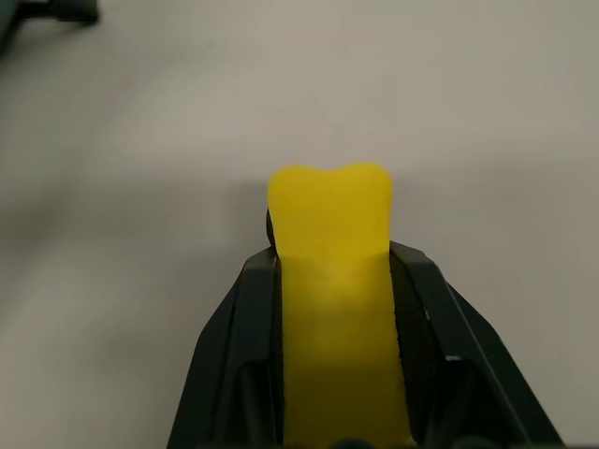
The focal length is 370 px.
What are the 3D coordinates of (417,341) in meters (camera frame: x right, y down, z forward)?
(0.023, 0.022, 0.069)

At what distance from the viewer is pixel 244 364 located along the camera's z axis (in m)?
0.060

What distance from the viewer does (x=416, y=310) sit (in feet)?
0.230

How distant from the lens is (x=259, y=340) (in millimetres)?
63

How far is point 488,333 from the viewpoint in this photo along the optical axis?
2.54 inches

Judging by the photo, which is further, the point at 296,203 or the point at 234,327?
the point at 296,203

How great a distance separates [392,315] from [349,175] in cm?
3.7

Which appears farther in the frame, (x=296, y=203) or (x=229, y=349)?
(x=296, y=203)

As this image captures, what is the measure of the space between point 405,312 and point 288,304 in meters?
0.025

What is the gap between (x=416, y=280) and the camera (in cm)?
7.5

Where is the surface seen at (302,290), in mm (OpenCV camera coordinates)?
(2, 15, 83)

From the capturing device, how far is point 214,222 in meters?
0.116

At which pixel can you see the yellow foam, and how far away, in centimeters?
[328,243], 8.7 centimeters

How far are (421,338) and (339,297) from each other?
0.067 feet

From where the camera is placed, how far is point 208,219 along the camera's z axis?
117mm

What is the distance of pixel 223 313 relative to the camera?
0.071 meters

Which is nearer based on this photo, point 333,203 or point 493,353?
point 493,353
